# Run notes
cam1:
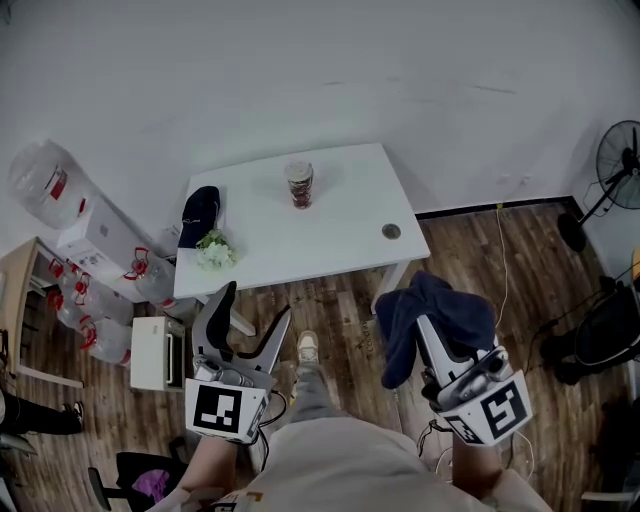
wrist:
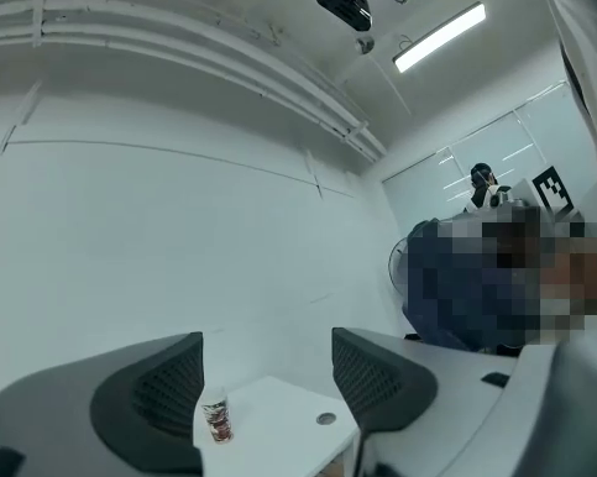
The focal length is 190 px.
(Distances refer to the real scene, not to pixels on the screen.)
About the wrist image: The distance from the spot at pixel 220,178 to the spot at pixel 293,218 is 64 centimeters.
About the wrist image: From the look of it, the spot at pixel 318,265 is 151 centimeters from the camera.
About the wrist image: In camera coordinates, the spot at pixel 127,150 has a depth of 72 centimeters.
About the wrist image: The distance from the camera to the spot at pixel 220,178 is 113 centimeters.
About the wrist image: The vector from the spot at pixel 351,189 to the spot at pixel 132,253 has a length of 255 centimeters.
